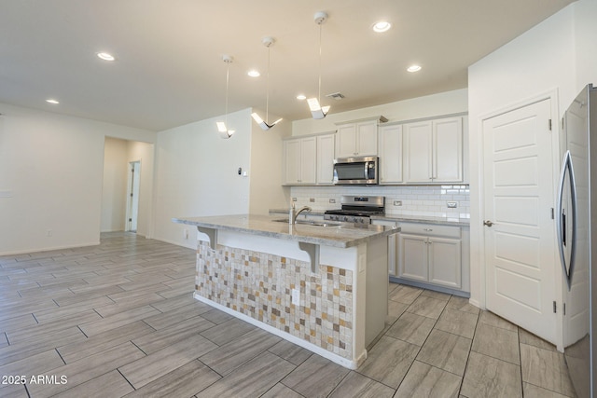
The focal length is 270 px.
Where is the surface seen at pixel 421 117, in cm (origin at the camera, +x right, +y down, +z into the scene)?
(179, -118, 388)

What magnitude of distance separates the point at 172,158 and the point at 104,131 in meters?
1.49

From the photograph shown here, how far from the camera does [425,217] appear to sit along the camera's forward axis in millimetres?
3756

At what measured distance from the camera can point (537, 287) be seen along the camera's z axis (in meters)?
2.31

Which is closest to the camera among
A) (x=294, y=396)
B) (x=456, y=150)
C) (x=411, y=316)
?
(x=294, y=396)

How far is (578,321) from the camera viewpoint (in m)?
1.51

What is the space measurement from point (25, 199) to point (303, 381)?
6328mm

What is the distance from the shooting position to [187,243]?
19.2 feet

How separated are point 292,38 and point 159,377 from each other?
3.00 m

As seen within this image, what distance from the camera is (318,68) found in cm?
321

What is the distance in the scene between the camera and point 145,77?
358 cm

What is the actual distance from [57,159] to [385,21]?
649 centimetres

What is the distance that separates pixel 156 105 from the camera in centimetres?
474

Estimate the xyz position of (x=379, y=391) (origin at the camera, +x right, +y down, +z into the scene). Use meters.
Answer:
(0.49, 1.18, 1.63)

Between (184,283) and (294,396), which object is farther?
(184,283)

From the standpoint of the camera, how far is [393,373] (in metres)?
1.80

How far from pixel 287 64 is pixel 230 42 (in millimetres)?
714

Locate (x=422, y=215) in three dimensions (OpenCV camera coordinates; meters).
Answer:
(1.83, 0.25, 3.95)

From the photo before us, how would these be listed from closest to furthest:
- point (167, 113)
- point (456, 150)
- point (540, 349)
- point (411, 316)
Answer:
point (540, 349) < point (411, 316) < point (456, 150) < point (167, 113)

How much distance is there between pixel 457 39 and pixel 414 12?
68cm

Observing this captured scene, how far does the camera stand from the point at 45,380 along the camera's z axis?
5.50 ft

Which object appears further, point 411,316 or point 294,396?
point 411,316

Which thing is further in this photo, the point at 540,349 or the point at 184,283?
the point at 184,283
